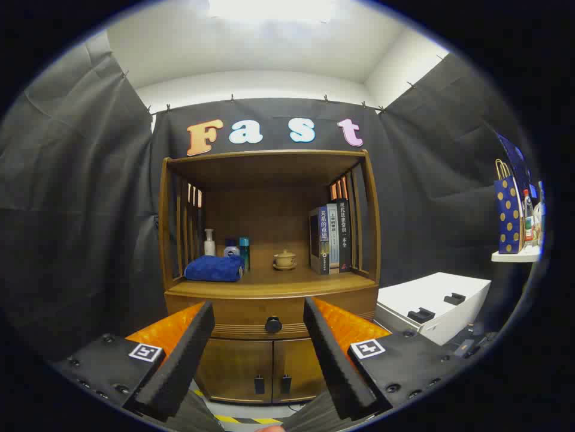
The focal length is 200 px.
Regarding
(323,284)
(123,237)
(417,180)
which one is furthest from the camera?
(417,180)

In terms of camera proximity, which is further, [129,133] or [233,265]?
[129,133]

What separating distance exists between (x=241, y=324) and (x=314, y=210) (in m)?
0.534

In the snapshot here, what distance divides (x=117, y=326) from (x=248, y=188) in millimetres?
1191

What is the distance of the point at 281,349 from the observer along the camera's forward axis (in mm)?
398

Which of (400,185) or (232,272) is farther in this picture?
(400,185)

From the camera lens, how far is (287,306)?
0.420 meters

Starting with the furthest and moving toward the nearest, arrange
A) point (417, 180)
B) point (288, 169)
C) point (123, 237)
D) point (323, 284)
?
1. point (417, 180)
2. point (123, 237)
3. point (288, 169)
4. point (323, 284)

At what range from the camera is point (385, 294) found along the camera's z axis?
0.624m

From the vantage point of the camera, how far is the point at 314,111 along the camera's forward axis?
58.91 inches

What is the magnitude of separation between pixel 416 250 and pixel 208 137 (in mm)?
2008

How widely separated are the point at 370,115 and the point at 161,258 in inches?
79.12

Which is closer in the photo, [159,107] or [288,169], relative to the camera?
[288,169]

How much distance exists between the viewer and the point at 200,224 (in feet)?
2.509

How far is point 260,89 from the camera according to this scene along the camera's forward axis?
151.7cm

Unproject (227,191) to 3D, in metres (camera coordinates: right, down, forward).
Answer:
(-0.276, -0.136, 0.884)

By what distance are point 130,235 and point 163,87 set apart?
6.297 ft

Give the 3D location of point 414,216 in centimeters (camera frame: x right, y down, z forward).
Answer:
(103.6, -0.5, 135.4)

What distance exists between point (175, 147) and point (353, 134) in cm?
152.3

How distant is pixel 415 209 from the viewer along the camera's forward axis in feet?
4.422

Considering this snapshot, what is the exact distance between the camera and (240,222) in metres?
0.877

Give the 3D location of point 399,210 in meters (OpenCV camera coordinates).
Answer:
(0.900, -0.055, 1.382)

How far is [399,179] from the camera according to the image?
4.704ft
